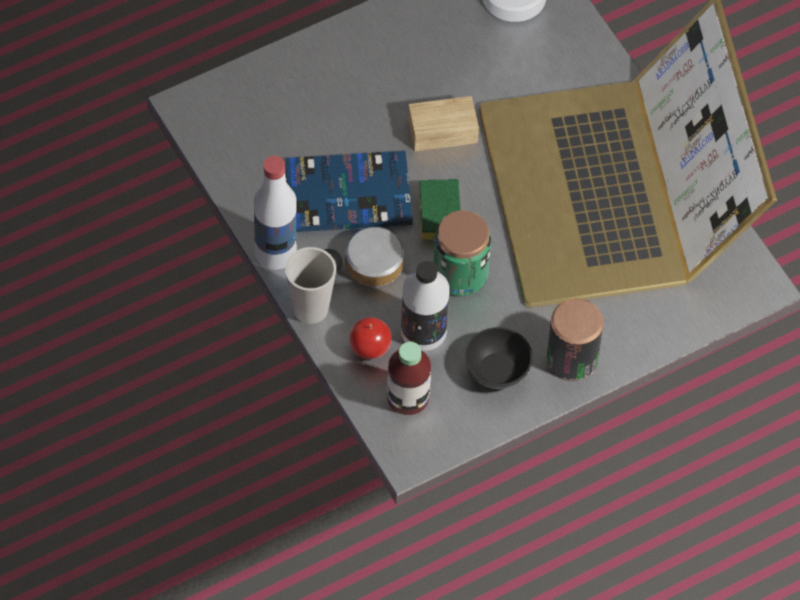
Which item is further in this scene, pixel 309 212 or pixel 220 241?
pixel 220 241

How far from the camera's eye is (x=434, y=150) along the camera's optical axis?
5290 mm

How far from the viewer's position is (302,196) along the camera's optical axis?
5228mm

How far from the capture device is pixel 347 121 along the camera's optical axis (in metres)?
5.314

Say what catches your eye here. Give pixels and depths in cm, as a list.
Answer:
- cup (310, 283): 513.2 cm
- can (374, 256): 515.1 cm

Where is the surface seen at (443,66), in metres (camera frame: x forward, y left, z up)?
(5.369, -0.065, 0.351)

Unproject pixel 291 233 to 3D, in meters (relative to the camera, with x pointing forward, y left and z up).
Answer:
(5.115, 0.155, 0.095)

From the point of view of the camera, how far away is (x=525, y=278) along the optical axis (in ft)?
16.945

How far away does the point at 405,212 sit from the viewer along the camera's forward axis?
5.217 metres

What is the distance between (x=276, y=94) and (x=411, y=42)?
0.224 metres

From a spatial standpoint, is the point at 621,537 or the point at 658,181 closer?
the point at 658,181

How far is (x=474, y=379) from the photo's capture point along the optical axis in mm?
5090

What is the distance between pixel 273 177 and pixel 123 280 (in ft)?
4.304

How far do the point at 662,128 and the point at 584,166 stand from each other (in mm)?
128

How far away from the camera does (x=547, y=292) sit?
515.3cm

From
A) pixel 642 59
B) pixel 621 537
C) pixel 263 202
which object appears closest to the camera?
pixel 263 202

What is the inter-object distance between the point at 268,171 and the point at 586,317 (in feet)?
1.611

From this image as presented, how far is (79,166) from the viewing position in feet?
20.948
